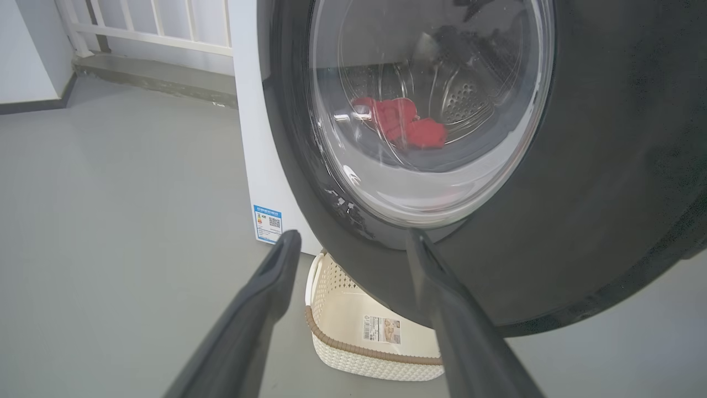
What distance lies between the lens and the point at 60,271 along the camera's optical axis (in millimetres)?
521

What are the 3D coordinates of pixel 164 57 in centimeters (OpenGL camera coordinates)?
(-83.4, 60.4, -114.8)

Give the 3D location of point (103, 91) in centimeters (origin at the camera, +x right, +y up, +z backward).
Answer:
(-108.4, 44.5, -110.5)

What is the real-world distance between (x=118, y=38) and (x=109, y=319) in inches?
49.73

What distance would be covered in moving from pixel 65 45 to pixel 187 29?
1.776ft

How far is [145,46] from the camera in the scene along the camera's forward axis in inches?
44.23

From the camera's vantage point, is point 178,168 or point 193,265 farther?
point 178,168

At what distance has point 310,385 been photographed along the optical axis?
44.8 cm

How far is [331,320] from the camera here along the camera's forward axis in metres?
0.534

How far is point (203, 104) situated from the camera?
3.686ft

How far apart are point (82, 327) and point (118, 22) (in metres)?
1.220

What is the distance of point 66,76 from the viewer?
1003mm

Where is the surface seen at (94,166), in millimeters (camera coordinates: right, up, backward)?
(-777, 83, -770)

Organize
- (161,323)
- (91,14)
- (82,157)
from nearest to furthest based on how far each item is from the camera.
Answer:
(161,323) < (82,157) < (91,14)

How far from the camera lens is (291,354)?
483mm

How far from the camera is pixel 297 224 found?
1.908 ft

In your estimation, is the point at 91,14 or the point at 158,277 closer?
the point at 158,277

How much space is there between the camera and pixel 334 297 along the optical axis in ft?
1.885

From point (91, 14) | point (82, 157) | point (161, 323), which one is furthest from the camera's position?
point (91, 14)

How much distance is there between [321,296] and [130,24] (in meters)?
1.336

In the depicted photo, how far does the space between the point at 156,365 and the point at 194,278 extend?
0.563 feet

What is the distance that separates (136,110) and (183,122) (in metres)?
0.224

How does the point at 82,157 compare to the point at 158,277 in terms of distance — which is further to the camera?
the point at 82,157
